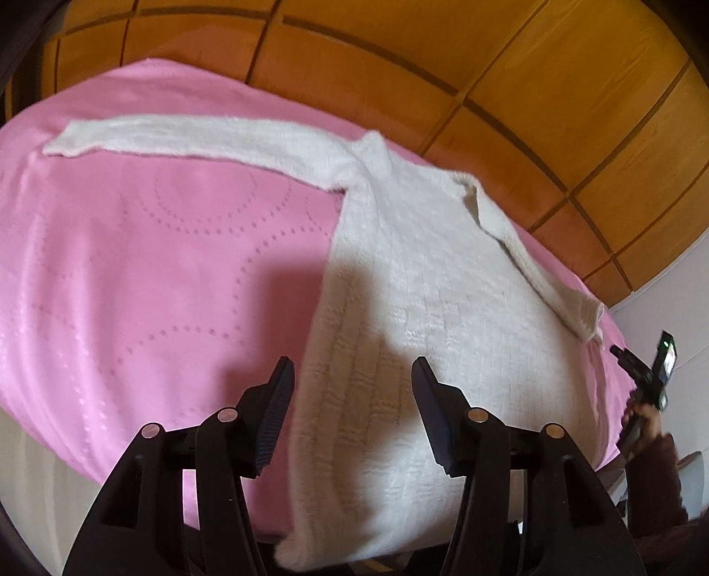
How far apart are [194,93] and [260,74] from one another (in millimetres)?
156

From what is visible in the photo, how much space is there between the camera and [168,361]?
0.126 metres

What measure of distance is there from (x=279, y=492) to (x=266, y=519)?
0.064 feet

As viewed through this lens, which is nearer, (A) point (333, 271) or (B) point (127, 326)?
(B) point (127, 326)

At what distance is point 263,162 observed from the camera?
0.777 feet

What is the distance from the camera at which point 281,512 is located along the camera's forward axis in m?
0.111

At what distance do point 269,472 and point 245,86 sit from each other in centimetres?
55.1

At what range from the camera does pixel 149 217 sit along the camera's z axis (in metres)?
0.158

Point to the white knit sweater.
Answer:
(411,310)

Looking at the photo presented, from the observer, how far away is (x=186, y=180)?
190 mm

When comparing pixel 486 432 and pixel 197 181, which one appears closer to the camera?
pixel 486 432

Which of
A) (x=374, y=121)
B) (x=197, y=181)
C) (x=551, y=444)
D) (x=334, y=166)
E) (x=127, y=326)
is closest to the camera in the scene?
(x=551, y=444)

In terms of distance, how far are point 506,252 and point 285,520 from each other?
44.7 cm

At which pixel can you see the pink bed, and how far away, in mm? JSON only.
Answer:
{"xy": [155, 265], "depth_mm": 146}

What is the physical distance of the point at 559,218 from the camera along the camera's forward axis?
51.7 cm

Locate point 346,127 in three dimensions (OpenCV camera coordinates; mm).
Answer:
(-12, -288, 407)

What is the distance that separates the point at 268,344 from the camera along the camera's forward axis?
16.1 cm

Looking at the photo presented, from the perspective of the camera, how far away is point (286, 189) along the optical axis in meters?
0.239

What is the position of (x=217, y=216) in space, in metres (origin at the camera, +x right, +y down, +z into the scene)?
(-0.105, -0.061, 0.188)
